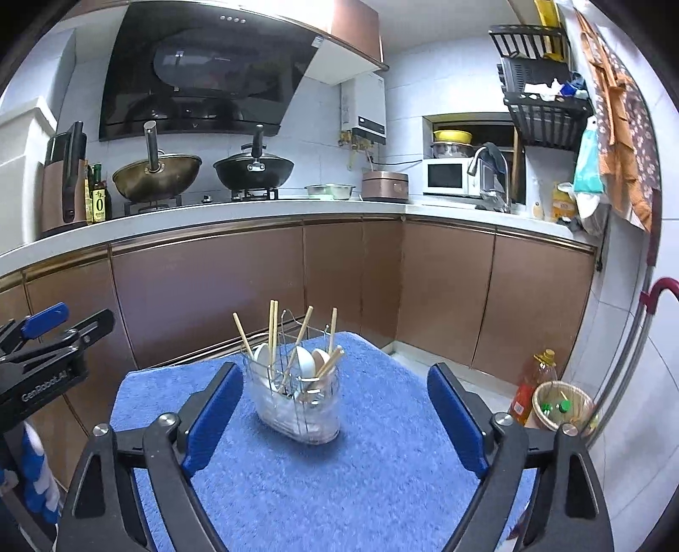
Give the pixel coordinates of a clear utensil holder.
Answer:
[297,404]

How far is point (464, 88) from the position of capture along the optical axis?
1.156 metres

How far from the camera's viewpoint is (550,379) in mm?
689

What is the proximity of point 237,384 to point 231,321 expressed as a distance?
2.100 ft

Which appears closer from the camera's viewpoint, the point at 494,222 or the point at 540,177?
the point at 494,222

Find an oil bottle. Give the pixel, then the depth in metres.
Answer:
[535, 382], 0.731 metres

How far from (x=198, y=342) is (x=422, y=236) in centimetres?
101.1

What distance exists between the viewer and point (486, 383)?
3.449 feet

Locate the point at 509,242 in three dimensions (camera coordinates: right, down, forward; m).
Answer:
(0.689, -0.212, 0.855)

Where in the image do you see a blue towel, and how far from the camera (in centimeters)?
(361, 480), 28.1 centimeters

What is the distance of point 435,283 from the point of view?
3.792ft

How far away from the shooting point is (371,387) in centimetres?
47.2

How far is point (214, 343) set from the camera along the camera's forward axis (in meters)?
0.668

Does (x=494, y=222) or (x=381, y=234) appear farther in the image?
(x=381, y=234)

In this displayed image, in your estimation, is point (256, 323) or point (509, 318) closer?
point (256, 323)

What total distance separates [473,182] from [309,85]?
116.8 centimetres

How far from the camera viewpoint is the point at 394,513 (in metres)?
0.226

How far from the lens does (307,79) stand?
118.9cm

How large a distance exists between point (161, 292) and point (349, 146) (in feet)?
4.985

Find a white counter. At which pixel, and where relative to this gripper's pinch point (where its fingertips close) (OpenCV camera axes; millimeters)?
[255,212], offset (-218, -259, 527)

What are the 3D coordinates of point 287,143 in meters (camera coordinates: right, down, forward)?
(-0.269, -0.847, 1.259)

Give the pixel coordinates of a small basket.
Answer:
(560,404)
